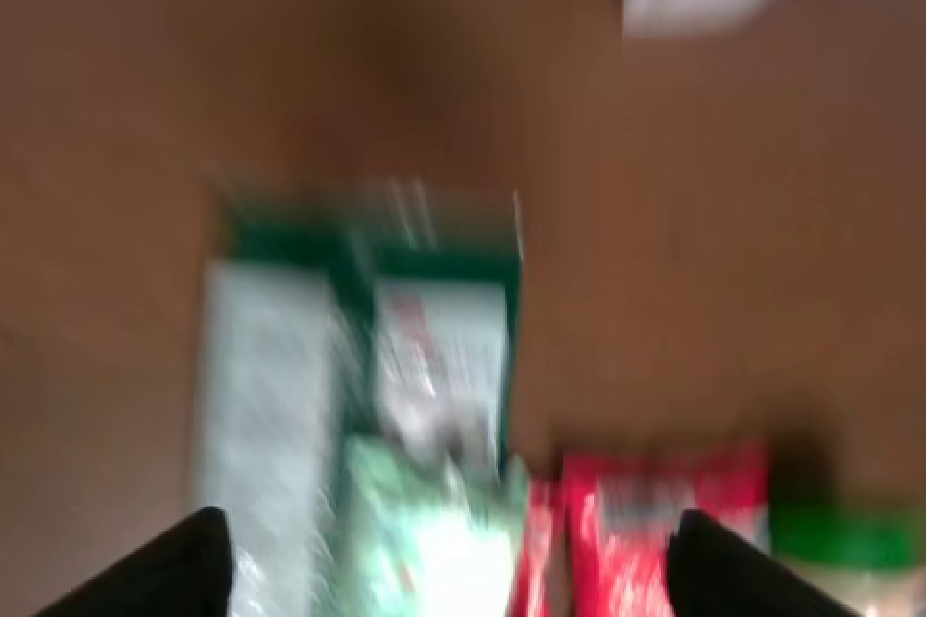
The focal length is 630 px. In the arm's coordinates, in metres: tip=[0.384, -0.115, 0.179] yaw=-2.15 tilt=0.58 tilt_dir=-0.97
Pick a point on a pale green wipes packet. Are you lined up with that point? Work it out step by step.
Pale green wipes packet: at (429, 544)
Going straight down, the gripper lands at: (342, 431)
Error right in the image: about 0.034 m
Error up in the image: about -0.042 m
Image right, in the arm's axes = (cos(yaw), sin(yaw)) = (cos(-2.15), sin(-2.15)) = (-0.547, -0.837)
Image up, in the arm's axes = (-sin(yaw), cos(yaw)) = (0.837, -0.547)
Move = error right * image right + error up * image up = 0.034 * (-0.547, -0.837) + (-0.042) * (0.837, -0.547) = (-0.054, -0.005) m
Target = tip + move = (0.384, -0.115) + (-0.054, -0.005) = (0.330, -0.120) m
Distance to move = sqrt((-0.054)^2 + (-0.005)^2) = 0.054 m
Lined up (within 0.02 m)? 0.054 >= 0.02, so no
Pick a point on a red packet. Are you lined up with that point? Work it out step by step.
Red packet: at (629, 494)
Going straight down, the gripper lands at: (342, 431)
Error right in the image: about 0.124 m
Error up in the image: about -0.027 m
Image right, in the arm's axes = (cos(yaw), sin(yaw)) = (cos(-2.15), sin(-2.15)) = (-0.547, -0.837)
Image up, in the arm's axes = (-sin(yaw), cos(yaw)) = (0.837, -0.547)
Move = error right * image right + error up * image up = 0.124 * (-0.547, -0.837) + (-0.027) * (0.837, -0.547) = (-0.090, -0.089) m
Target = tip + move = (0.384, -0.115) + (-0.090, -0.089) = (0.294, -0.204) m
Distance to move = sqrt((-0.090)^2 + (-0.089)^2) = 0.127 m
Lined up (within 0.02 m)? 0.127 >= 0.02, so no
